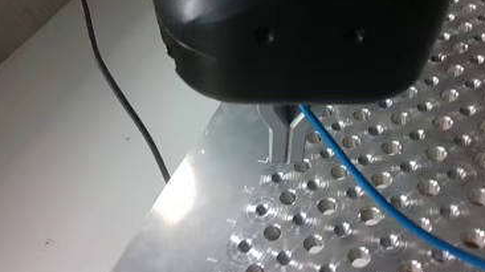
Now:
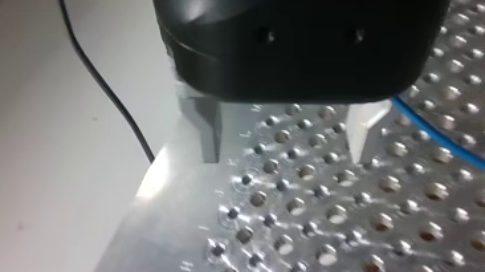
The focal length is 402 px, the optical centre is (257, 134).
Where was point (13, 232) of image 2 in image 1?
[39, 246]
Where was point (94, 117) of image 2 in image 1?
[127, 137]
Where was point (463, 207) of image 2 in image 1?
out of view
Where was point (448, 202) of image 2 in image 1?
out of view
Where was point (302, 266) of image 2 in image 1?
out of view
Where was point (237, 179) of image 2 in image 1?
[251, 208]
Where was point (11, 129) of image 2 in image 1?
[48, 144]
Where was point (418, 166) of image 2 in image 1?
[453, 208]
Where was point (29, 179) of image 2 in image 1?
[60, 194]
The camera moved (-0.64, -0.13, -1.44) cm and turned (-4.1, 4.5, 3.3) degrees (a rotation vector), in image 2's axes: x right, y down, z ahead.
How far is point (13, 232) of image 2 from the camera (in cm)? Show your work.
Same point in image 1: (39, 246)
Lens distortion: small
With the camera's turn undone = (39, 246) rotated by (4.1, -4.5, -3.3) degrees = (7, 234)
Disparity in x = 7 − 13 = -6 px, too small to triangulate
Estimated depth ≈ 112.1 cm
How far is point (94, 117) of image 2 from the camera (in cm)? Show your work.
Same point in image 1: (127, 137)
Lens distortion: small
With the camera's turn undone = (127, 137) rotated by (4.1, -4.5, -3.3) degrees = (91, 117)
Disparity in x = 91 − 94 = -3 px, too small to triangulate
Estimated depth ≈ 132.6 cm
